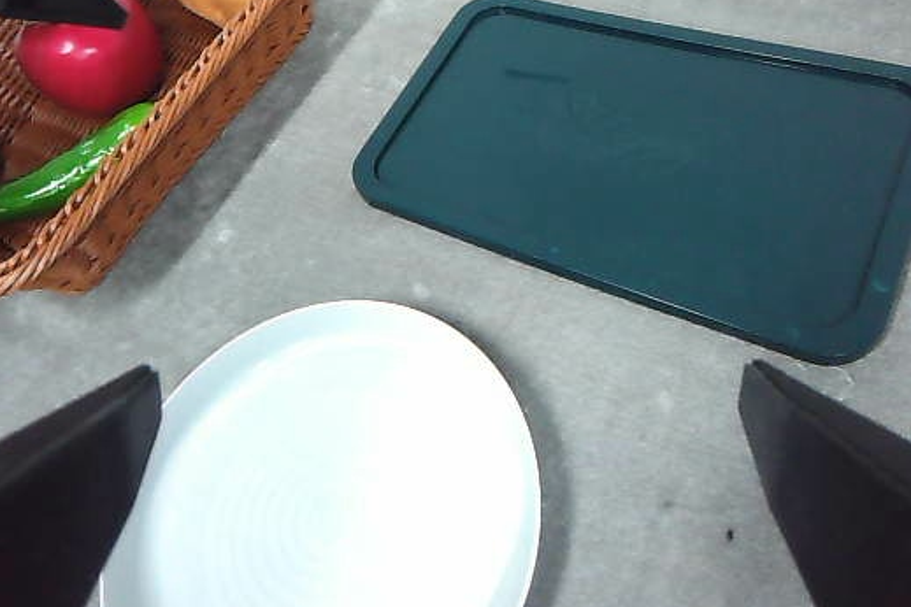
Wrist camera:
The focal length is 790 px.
Compared with the right side of the image, does the left side show less or more of the tomato @ column 90, row 62?
More.
After a quarter turn clockwise of the image, which of the long green pepper @ column 34, row 185 or the tomato @ column 90, row 62 lies closer to the left edge?
The long green pepper.
Bucketing x into two bins where bin 0 is the left half, which does the tomato @ column 90, row 62 fall in, column 1 or column 0?
Column 0.
Scanning this photo from bottom to top, which of the tomato @ column 90, row 62 or the long green pepper @ column 34, row 185 do you reach last?
The tomato.
